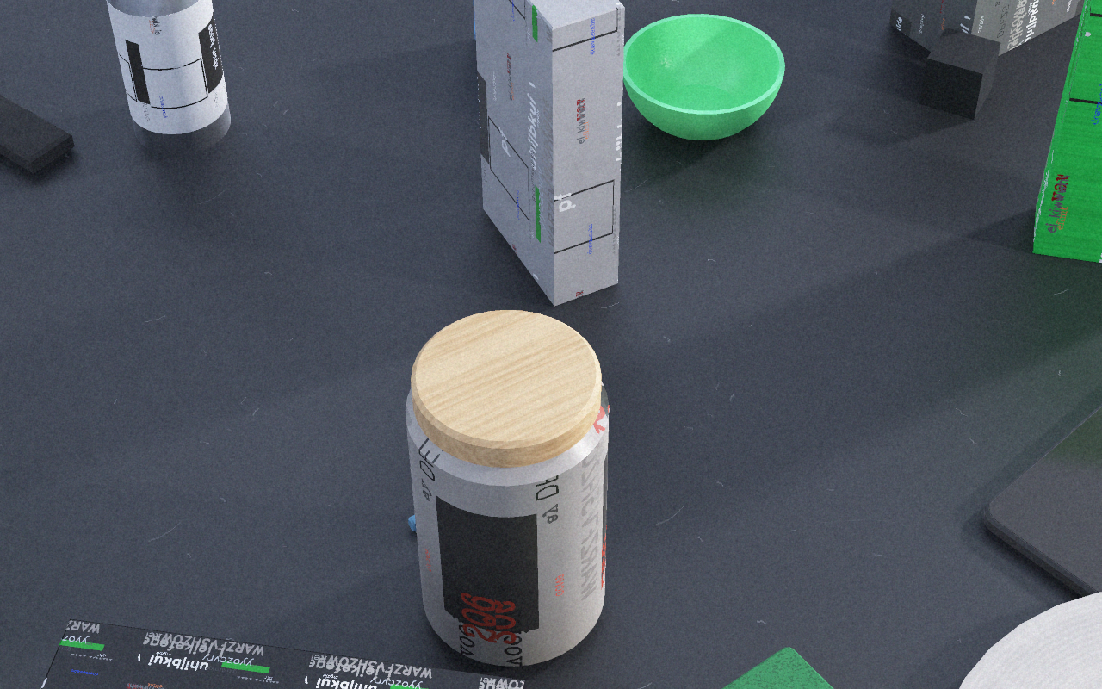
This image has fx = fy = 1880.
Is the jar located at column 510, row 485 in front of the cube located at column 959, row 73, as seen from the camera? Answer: yep
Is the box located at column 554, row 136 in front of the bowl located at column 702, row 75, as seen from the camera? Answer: yep
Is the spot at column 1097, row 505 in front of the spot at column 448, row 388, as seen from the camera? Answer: nope
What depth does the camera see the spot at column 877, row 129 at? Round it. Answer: 107 centimetres
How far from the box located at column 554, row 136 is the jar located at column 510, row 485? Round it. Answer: 23 centimetres
